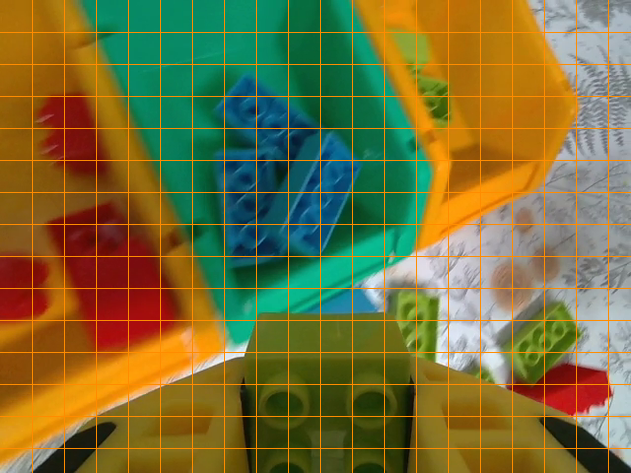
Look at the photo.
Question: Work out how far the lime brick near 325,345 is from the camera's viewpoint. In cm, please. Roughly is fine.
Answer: 8

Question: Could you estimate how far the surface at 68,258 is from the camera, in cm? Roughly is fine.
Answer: 17

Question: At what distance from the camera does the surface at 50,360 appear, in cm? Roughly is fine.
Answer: 20

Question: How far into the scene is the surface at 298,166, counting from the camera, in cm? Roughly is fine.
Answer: 22

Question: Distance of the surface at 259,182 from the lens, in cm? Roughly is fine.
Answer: 22

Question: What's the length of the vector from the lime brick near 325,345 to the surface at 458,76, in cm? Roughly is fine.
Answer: 27

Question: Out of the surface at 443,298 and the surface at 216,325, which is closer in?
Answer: surface at 216,325

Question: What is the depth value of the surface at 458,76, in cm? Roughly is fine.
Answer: 29

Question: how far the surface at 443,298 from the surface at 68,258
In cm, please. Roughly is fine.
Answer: 23

